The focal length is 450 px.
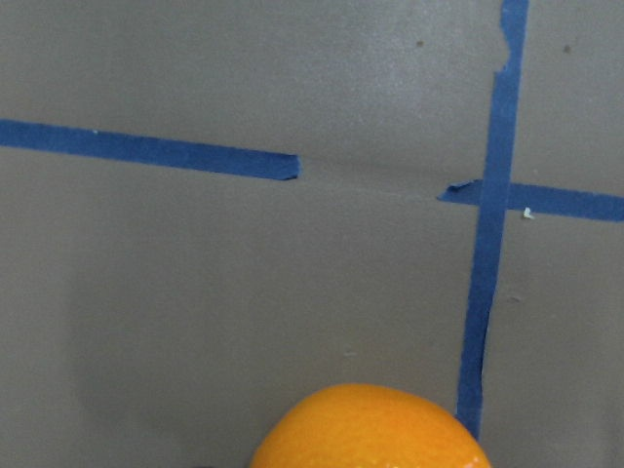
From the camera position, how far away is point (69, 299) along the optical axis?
16.3cm

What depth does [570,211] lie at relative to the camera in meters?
0.167

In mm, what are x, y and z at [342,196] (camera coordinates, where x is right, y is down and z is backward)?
(11, -13, -165)

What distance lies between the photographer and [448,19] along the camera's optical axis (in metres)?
0.168

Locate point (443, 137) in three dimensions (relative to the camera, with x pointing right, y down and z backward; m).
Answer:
(0.048, -0.035, -0.167)

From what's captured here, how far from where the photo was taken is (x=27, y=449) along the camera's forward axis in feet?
0.529

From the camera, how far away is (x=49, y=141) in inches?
6.45

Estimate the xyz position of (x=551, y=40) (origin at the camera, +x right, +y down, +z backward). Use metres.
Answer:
(0.089, -0.072, -0.168)

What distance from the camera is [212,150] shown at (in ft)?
0.540

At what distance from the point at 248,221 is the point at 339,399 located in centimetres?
6.9

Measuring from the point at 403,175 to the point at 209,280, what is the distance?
0.081 metres

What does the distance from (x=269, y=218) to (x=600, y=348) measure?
0.429 feet

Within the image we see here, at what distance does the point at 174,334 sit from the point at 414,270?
0.091m

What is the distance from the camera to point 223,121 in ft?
0.543

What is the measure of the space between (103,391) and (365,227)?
111 mm

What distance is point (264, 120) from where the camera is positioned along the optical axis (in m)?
0.166

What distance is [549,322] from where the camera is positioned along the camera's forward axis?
166mm

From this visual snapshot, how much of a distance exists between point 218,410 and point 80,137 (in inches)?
4.37
